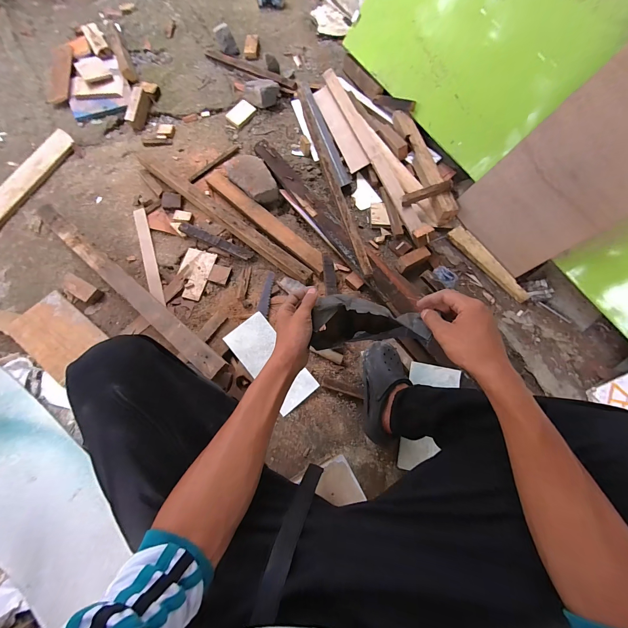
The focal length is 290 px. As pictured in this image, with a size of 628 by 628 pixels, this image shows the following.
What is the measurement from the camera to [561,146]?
30.24 inches

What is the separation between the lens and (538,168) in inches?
32.41

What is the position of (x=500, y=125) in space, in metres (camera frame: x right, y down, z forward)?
(0.620, -0.629, 0.971)

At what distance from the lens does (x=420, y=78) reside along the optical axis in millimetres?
1093

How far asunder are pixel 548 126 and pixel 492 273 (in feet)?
1.352

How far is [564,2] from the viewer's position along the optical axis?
2.606 ft

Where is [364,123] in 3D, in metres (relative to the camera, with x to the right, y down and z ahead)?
(0.197, -0.738, 1.130)

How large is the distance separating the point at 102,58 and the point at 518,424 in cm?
201.6

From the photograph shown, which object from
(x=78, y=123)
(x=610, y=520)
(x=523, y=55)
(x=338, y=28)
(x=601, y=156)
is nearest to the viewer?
(x=610, y=520)

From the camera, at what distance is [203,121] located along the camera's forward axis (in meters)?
1.246

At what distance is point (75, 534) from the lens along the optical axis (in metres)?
0.693

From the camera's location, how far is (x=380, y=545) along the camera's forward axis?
37.6cm

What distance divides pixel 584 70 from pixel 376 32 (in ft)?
2.487

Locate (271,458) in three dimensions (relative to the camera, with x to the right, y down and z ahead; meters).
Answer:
(-0.113, 0.388, 0.781)

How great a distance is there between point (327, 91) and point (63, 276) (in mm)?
1220

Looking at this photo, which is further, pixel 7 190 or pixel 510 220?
pixel 7 190

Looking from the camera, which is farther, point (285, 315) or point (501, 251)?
point (501, 251)

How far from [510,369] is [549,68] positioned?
1.069m

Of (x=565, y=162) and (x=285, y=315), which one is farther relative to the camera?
(x=565, y=162)

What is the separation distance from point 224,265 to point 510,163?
3.132ft

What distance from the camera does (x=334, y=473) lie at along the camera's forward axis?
0.539 meters

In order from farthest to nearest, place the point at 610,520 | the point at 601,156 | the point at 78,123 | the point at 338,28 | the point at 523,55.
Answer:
1. the point at 338,28
2. the point at 78,123
3. the point at 523,55
4. the point at 601,156
5. the point at 610,520

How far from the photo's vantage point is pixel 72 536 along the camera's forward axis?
690 mm
